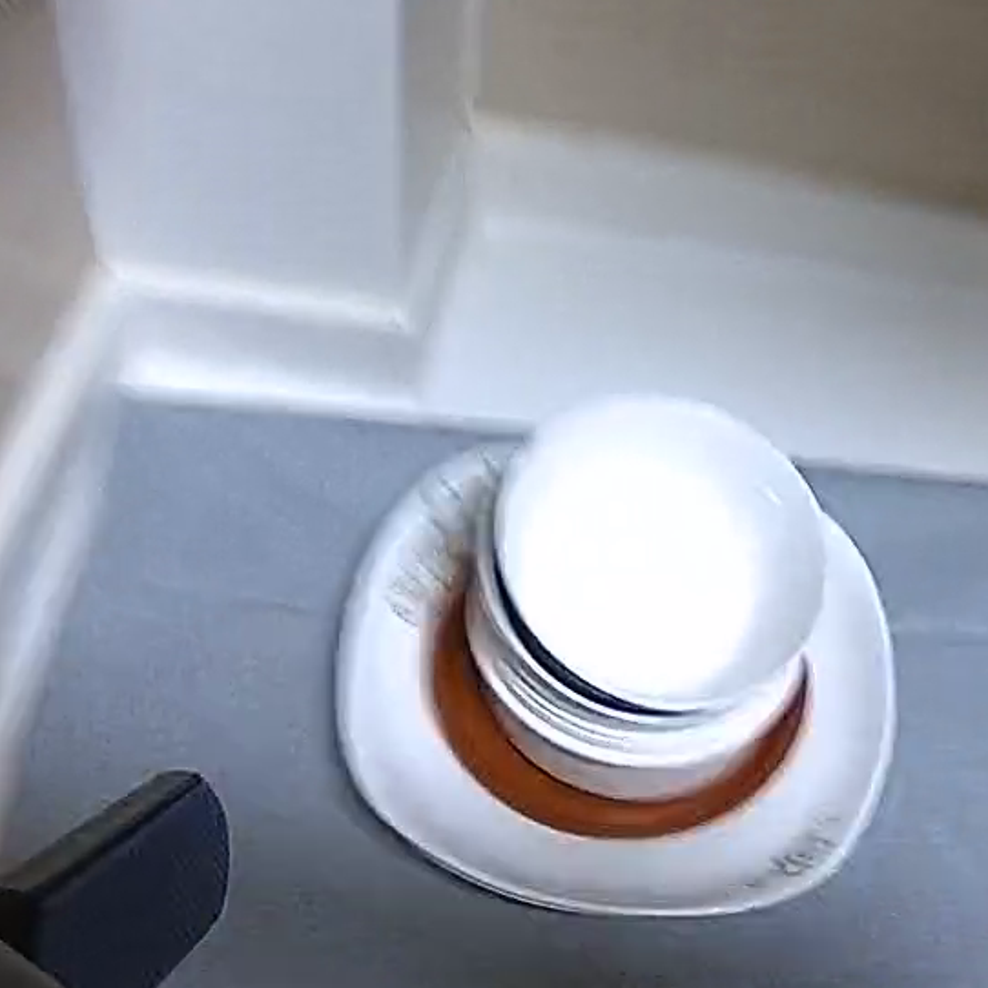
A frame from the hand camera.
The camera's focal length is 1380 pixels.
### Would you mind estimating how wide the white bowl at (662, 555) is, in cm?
That'd be about 11.6 centimetres.

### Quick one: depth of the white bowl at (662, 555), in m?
The depth is 0.467 metres.

